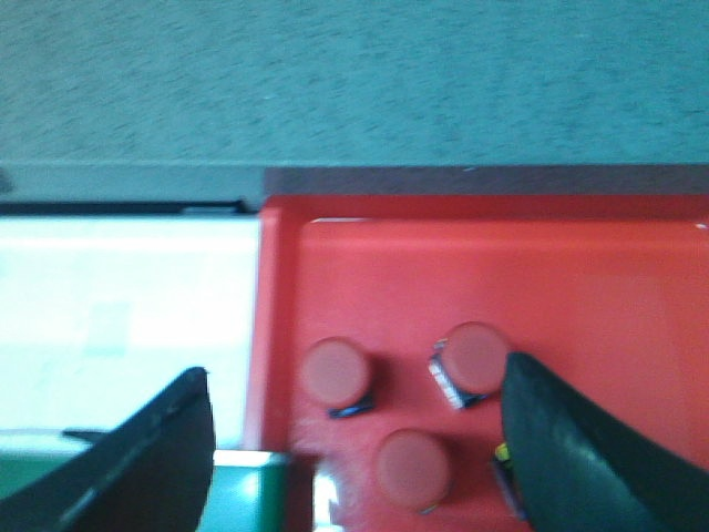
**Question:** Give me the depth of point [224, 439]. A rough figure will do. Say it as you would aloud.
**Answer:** thirty-five centimetres

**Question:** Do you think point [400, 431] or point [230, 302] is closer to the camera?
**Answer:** point [400, 431]

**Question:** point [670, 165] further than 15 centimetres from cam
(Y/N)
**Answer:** Y

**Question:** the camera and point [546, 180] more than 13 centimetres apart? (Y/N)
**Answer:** Y

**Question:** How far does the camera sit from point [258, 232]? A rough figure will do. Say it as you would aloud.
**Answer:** forty centimetres

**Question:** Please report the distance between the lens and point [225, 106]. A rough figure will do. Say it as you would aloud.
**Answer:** thirty-three centimetres

